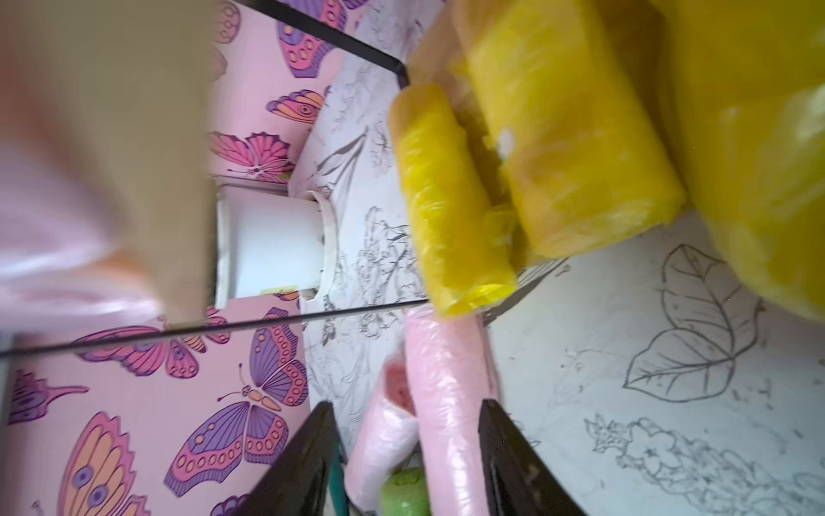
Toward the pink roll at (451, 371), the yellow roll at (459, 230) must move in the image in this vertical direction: down.
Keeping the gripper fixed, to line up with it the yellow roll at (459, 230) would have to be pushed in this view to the left.
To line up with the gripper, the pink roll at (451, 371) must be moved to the left in this image.
